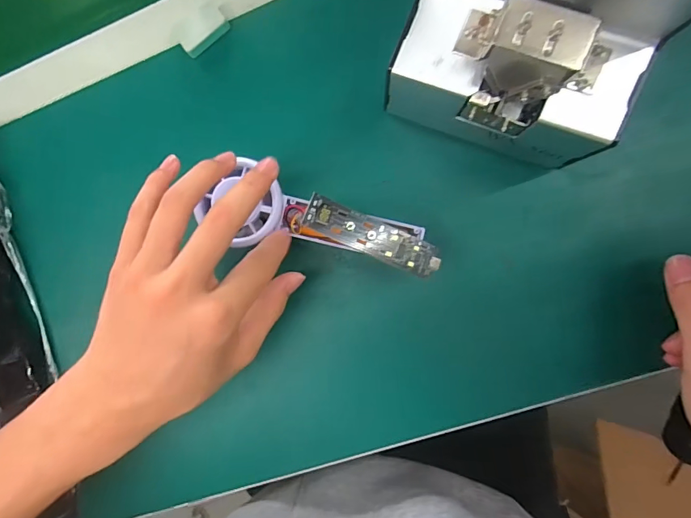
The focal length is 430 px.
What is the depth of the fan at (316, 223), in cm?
28.3
